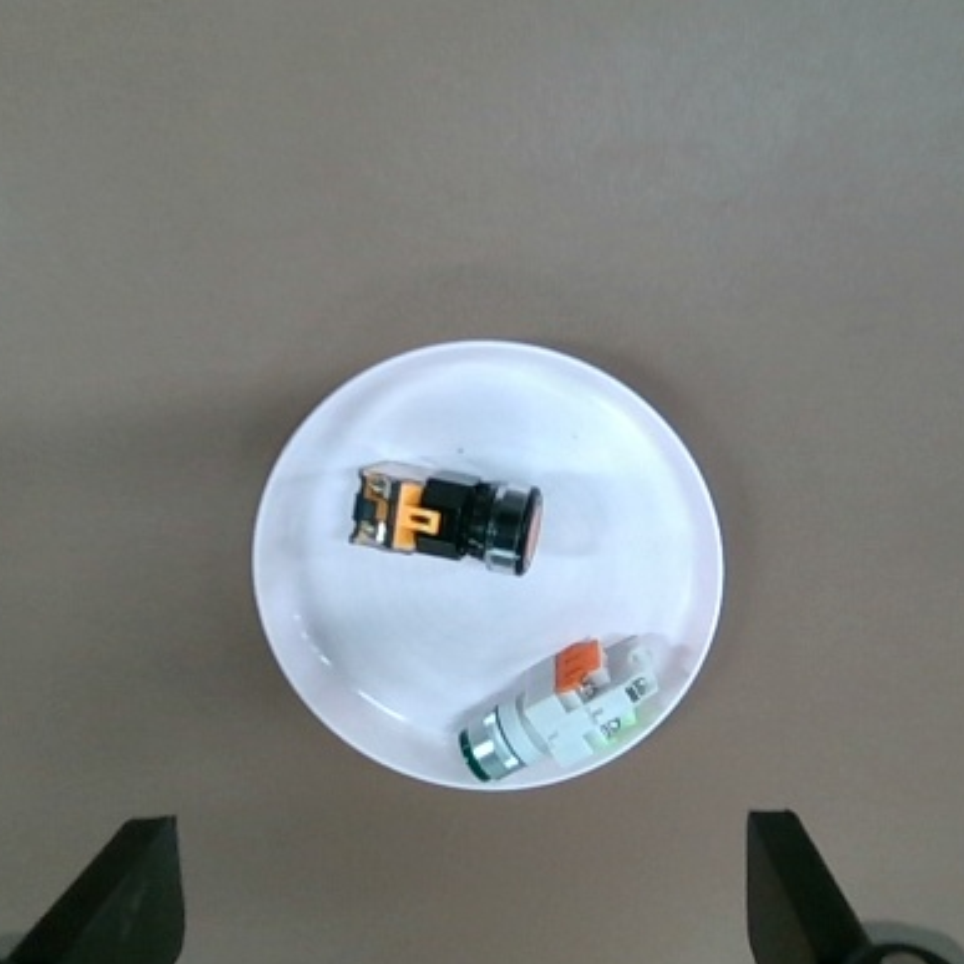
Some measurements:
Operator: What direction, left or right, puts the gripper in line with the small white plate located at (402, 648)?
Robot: Left
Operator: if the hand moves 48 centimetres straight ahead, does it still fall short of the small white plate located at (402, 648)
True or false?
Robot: False
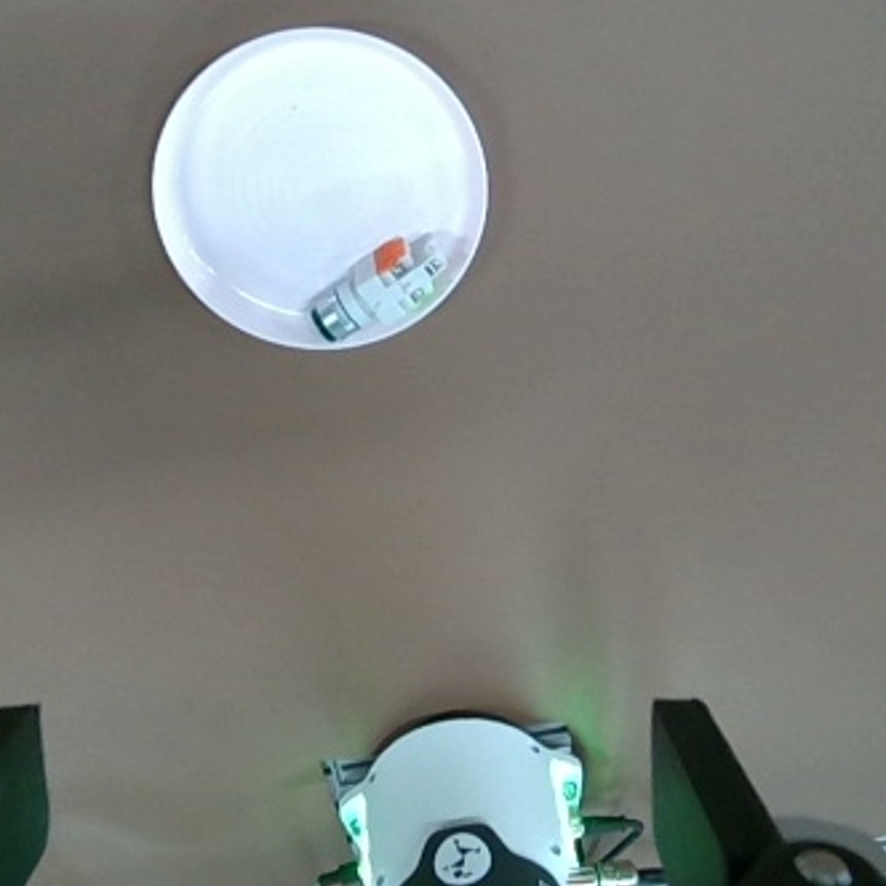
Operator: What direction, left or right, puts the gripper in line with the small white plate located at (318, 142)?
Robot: Left
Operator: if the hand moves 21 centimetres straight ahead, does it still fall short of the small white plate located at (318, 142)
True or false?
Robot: True
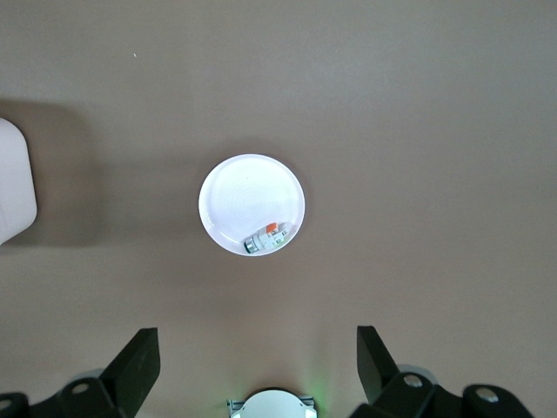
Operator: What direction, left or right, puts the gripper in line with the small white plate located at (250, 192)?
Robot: Left
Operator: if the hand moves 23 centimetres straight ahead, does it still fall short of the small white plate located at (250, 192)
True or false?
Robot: True
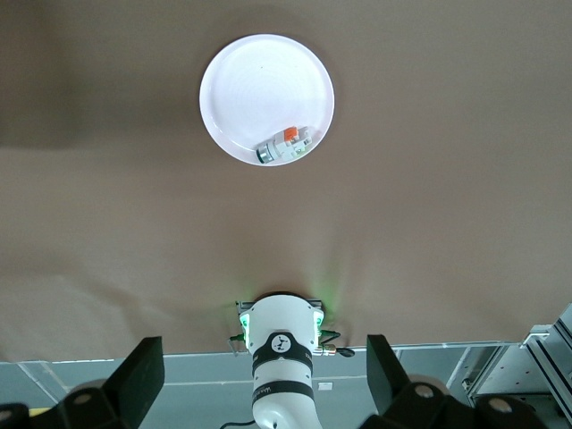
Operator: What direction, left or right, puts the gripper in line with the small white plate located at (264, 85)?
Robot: Left
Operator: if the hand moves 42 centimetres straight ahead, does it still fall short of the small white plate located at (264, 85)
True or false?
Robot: False
